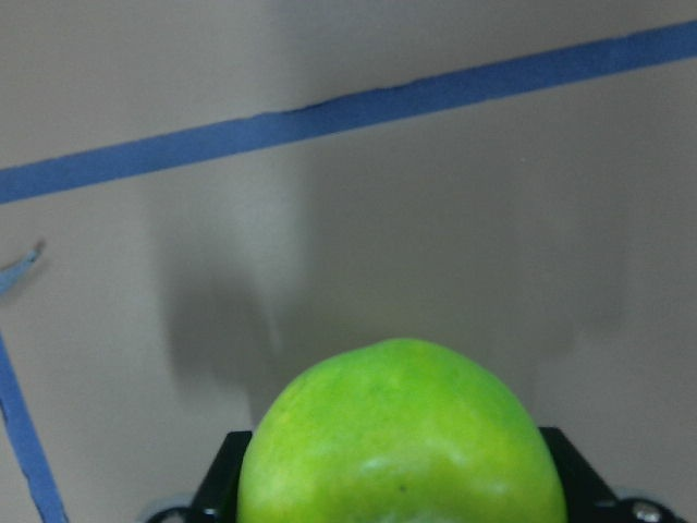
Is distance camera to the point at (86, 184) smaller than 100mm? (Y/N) N
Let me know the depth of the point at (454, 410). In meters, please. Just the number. 0.126
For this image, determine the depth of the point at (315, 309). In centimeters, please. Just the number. 16.2
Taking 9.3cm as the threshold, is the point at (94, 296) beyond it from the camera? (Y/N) Y
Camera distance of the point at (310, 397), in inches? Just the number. 5.2
